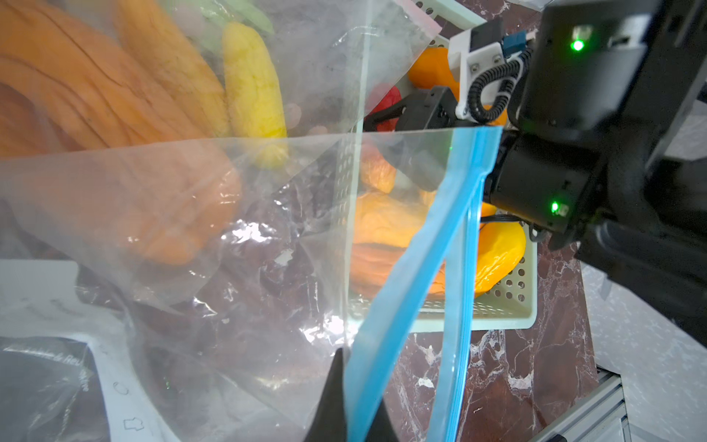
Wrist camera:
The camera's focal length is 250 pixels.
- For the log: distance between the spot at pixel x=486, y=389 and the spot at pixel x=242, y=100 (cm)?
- It's about 46.8 cm.
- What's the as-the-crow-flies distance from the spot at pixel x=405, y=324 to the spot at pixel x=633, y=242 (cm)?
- roughly 13.0 cm
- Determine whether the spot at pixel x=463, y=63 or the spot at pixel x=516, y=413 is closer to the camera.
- the spot at pixel x=463, y=63
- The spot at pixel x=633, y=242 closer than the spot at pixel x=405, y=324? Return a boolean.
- False
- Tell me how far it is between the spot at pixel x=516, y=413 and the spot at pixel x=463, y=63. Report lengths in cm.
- Somewhere around 47.6 cm.
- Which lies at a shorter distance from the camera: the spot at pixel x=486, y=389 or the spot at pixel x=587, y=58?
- That would be the spot at pixel x=587, y=58.
